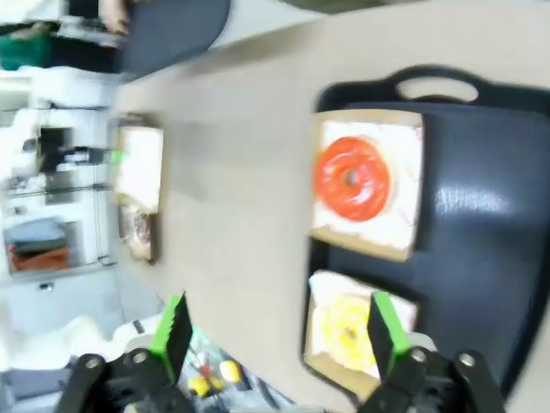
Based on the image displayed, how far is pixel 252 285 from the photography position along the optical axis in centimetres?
52.8

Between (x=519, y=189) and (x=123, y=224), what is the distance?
976 millimetres

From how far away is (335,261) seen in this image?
1.310 feet

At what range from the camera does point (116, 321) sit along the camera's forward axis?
398.0cm

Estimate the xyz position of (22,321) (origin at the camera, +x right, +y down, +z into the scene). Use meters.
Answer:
(-3.187, 1.437, 3.078)

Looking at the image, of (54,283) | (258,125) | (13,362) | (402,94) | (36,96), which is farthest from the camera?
(54,283)

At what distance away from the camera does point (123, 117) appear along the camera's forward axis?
837 millimetres

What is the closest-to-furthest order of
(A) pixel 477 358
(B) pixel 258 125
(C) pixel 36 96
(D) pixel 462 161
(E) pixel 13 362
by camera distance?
(A) pixel 477 358, (D) pixel 462 161, (B) pixel 258 125, (E) pixel 13 362, (C) pixel 36 96

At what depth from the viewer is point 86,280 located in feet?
12.131

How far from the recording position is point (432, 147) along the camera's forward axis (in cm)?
29.9

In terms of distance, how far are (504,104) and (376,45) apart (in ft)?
0.516

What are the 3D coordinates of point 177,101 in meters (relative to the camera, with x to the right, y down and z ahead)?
(-0.202, -0.218, 0.635)

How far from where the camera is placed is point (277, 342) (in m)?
0.500

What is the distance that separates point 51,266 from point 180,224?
12.031ft

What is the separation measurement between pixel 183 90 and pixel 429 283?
55.8 cm

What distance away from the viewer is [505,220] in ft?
0.830

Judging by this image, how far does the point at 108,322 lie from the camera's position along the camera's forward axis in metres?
3.900

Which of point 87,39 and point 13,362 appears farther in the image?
point 87,39

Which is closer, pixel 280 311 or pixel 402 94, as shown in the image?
pixel 402 94

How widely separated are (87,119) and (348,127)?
13.369 feet

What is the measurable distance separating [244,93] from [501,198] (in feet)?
1.269

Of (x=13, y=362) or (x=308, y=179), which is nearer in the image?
(x=308, y=179)

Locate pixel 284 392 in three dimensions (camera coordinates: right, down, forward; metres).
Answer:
(0.016, 0.320, 0.501)
